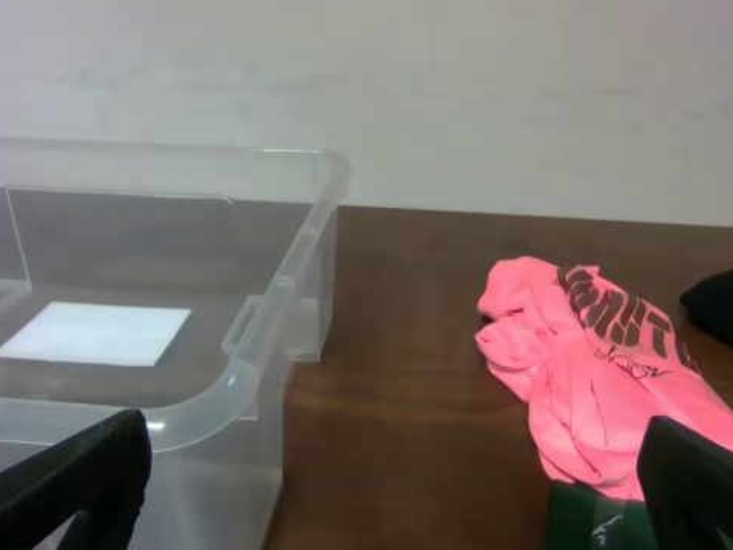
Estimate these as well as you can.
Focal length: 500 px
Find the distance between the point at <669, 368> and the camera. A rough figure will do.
30 cm
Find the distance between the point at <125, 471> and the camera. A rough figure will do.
9 cm
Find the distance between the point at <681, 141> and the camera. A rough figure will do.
53 cm
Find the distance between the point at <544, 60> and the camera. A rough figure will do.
51 cm
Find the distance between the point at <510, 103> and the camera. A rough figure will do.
54 cm
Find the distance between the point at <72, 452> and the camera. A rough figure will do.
8 cm
